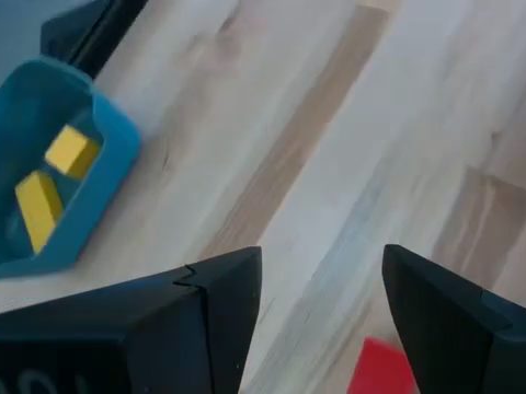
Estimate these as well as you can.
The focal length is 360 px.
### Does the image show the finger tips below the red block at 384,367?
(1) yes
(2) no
(2) no

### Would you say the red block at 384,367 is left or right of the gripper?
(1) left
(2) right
(2) right

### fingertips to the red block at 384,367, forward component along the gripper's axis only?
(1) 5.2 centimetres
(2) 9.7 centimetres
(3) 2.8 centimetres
(1) 5.2 centimetres

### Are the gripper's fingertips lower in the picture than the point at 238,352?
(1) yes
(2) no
(2) no

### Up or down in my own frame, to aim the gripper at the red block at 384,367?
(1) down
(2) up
(1) down

